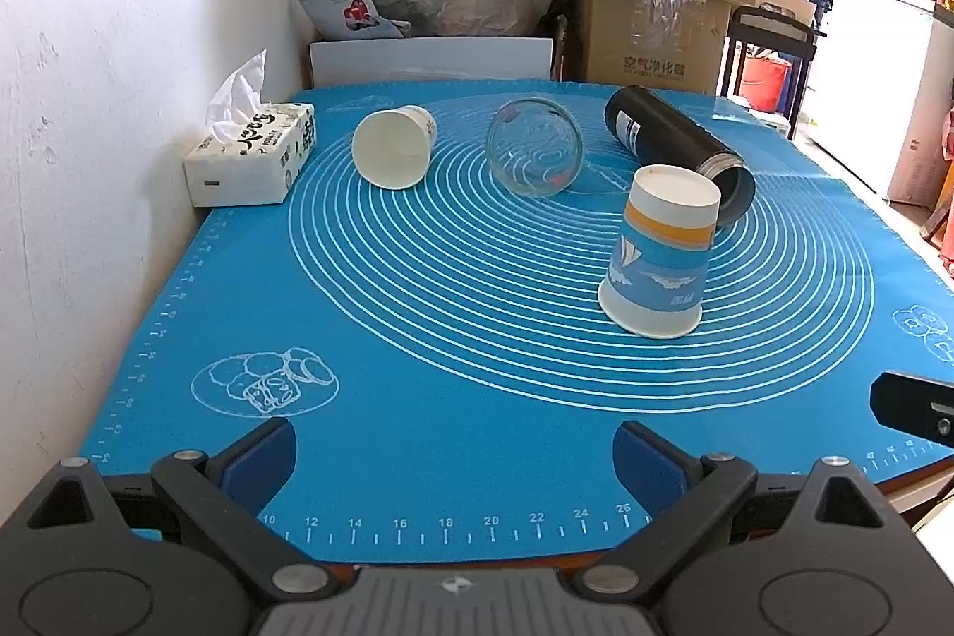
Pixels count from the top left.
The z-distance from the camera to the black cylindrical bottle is 44.5 centimetres.
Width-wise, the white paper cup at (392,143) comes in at 6.8 centimetres.
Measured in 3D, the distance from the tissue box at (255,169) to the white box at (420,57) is 40.8 centimetres.
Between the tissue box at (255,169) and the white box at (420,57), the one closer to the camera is the tissue box.
